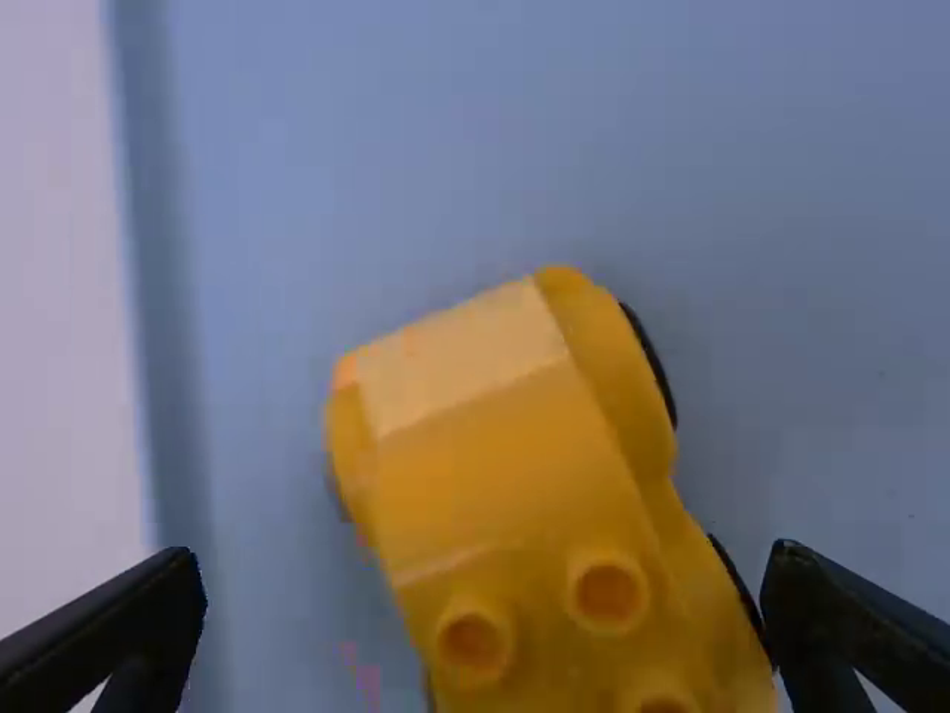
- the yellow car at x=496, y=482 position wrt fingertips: right: 0.002 m, then up: 0.023 m, then back: 0.005 m
